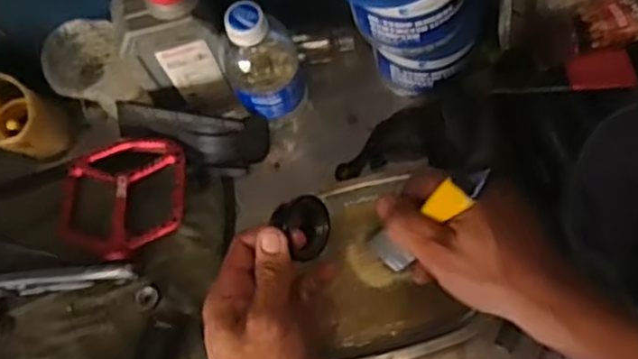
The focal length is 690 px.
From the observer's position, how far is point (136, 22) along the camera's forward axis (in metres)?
0.532

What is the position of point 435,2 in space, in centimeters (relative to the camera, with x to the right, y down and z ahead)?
(8.6, -13.1, 48.9)

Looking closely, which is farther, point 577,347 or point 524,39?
point 524,39

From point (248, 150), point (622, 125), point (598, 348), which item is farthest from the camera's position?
point (248, 150)

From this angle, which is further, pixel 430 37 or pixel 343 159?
pixel 343 159

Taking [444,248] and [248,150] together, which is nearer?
[444,248]

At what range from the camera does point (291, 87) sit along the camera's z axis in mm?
598

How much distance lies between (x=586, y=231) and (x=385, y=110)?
0.738 ft

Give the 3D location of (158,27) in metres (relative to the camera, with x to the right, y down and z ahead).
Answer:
(-0.121, -0.118, 0.533)

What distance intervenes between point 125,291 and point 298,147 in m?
0.194

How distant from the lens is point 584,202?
0.525 meters

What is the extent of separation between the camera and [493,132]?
0.566m

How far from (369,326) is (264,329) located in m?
0.183

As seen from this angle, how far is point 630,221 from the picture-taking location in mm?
503

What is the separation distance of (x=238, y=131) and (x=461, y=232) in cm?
26.2

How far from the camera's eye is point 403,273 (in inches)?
20.03

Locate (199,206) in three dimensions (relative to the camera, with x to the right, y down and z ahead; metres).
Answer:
(-0.104, 0.022, 0.634)

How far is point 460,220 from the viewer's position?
1.425ft

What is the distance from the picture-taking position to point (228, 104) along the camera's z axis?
2.153ft

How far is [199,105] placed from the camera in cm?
65.0

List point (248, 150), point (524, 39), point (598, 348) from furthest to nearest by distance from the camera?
point (248, 150), point (524, 39), point (598, 348)

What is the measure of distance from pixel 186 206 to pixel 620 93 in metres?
0.388

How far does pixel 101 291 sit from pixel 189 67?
0.204 metres
